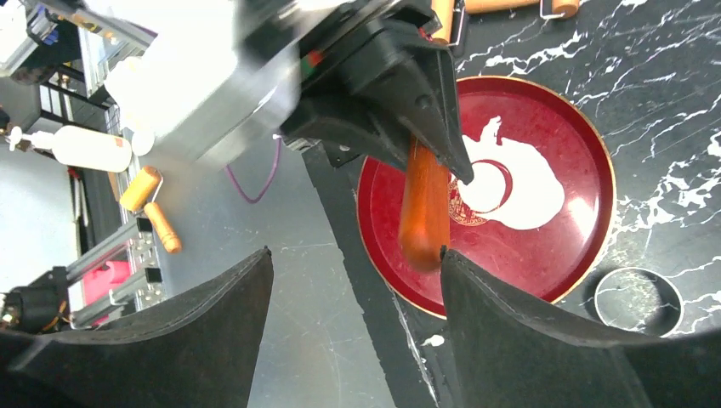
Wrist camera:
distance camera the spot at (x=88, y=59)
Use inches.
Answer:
~34.2 in
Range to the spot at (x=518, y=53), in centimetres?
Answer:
~46.8 cm
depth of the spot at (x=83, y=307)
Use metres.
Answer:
~0.782 m
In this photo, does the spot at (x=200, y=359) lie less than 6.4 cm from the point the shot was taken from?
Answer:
No
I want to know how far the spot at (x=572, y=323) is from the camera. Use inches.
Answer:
~3.0 in
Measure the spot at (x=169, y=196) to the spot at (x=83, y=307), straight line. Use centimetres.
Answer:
~32.0 cm
